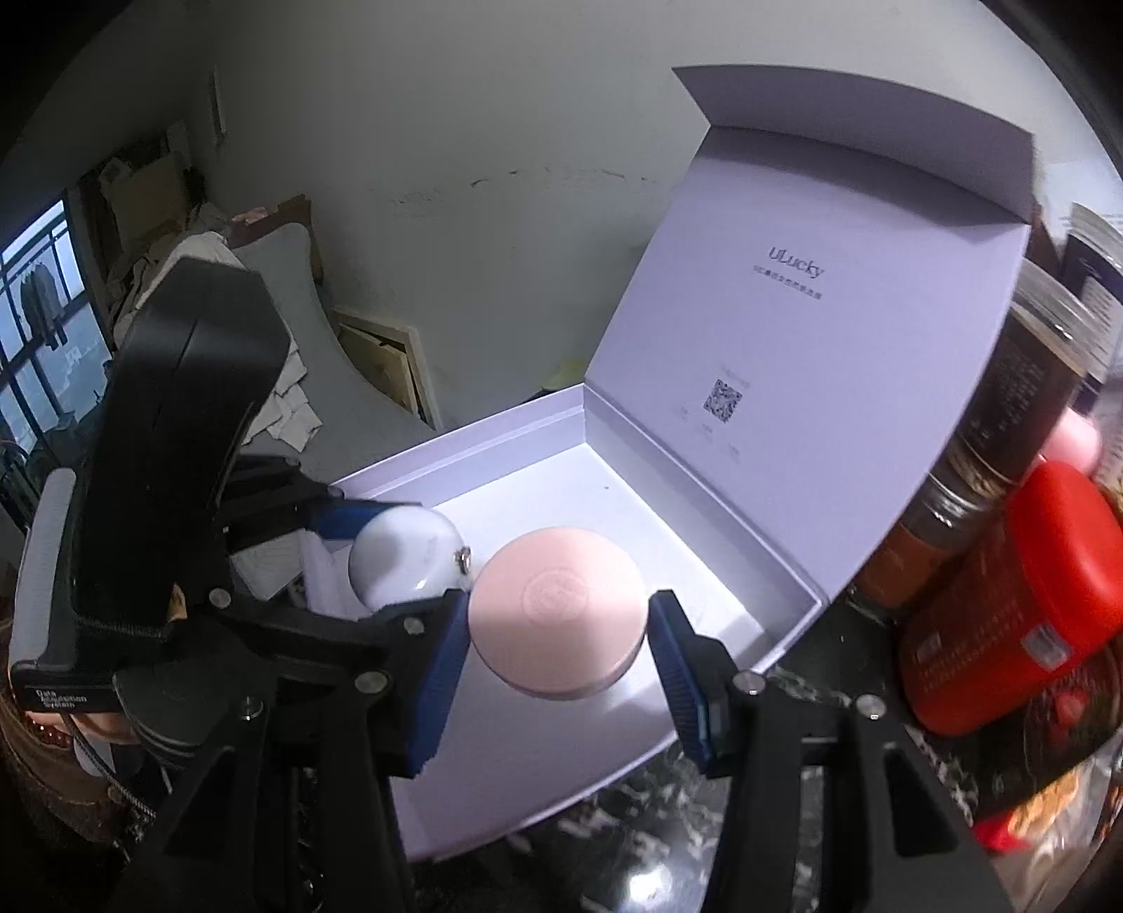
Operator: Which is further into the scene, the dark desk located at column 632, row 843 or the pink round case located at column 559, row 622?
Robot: The dark desk is the farther one.
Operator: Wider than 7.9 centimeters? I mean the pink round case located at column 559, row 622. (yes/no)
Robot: no
